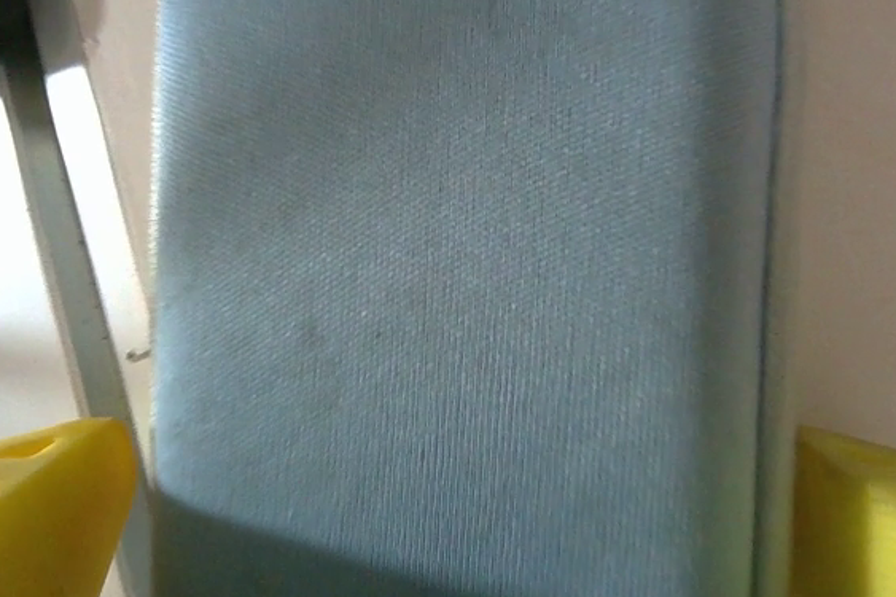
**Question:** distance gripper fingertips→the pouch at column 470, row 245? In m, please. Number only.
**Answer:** 0.038

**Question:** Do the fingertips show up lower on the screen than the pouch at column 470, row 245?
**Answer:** yes

